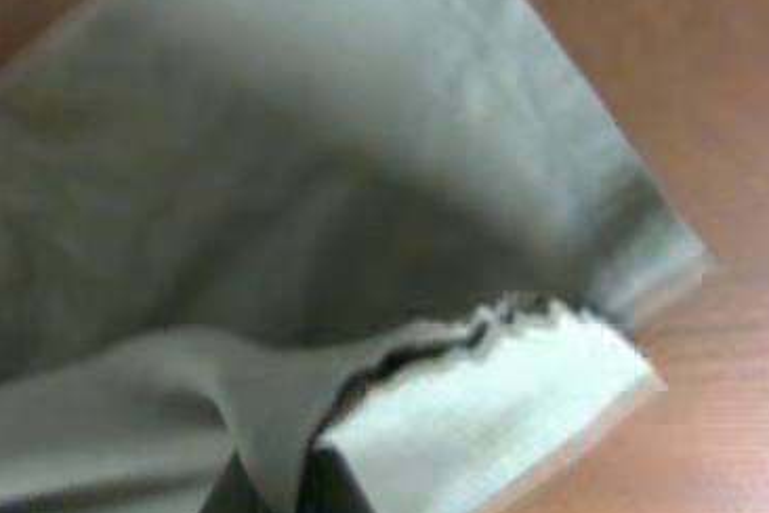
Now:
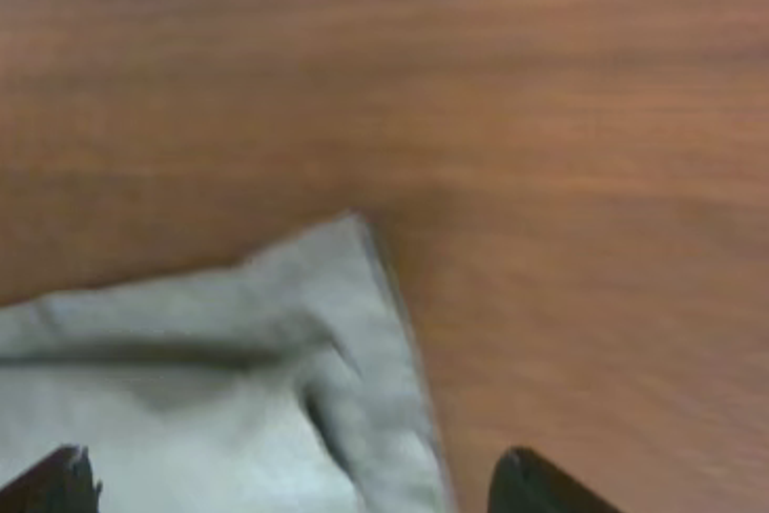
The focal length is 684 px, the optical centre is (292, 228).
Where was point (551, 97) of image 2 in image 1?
out of view
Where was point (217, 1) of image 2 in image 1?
out of view
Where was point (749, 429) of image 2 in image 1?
out of view
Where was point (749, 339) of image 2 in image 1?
out of view
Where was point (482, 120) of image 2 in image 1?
out of view
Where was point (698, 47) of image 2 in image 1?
out of view
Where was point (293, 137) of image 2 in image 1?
out of view
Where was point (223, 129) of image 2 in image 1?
out of view
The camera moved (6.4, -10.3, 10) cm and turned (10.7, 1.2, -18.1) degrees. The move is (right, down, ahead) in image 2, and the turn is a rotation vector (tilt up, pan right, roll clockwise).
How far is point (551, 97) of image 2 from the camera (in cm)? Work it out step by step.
In image 1: out of view, so can't triangulate
Depth: about 20.9 cm
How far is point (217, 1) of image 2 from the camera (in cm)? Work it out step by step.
In image 1: out of view, so can't triangulate
Depth: about 26.3 cm
